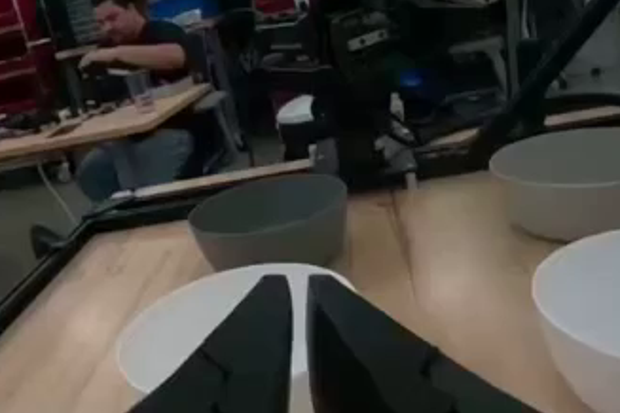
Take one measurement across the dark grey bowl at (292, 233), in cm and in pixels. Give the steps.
Actual size ~ 15.5 cm
Opposite edges: (190, 226), (345, 218)
Apparent size = sqrt((345 - 190)**2 + (226 - 218)**2) = 155 px
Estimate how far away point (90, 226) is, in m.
0.82
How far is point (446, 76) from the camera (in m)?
2.67
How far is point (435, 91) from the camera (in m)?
2.68
